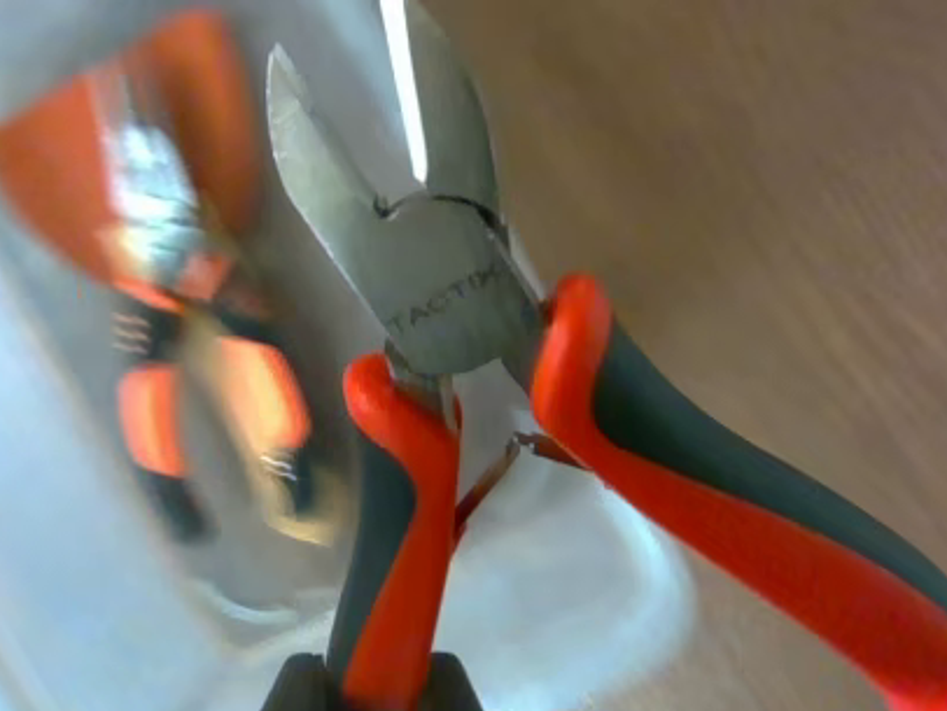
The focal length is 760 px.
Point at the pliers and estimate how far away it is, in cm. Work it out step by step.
Pixel: (124, 166)
Endpoints: (94, 70), (323, 539)
Span in the image = sqrt((323 - 94)^2 + (539 - 70)^2) = 522 px
Real span: about 18.8 cm
Depth = focal length * real span / span in the image = 760 * 18.8 / 522 = 27.4 cm
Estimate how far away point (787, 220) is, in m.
0.24
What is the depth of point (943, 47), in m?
0.23
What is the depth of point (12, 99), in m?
0.28
